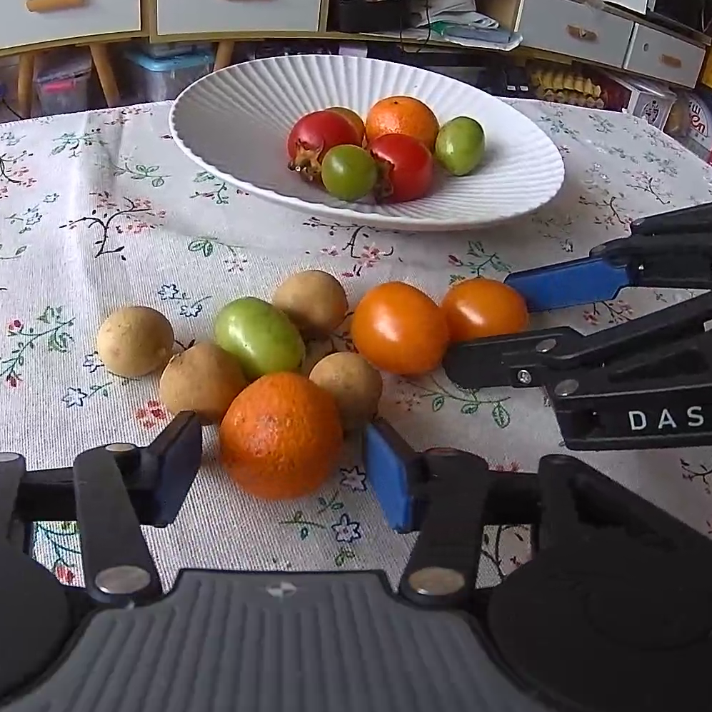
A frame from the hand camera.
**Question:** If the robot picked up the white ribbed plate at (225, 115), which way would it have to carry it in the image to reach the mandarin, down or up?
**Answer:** Down.

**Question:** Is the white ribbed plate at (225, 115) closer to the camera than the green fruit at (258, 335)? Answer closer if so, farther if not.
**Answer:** Farther.

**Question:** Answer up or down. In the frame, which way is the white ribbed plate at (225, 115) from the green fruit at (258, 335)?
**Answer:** Up.

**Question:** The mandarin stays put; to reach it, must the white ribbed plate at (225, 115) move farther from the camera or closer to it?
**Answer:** Closer.

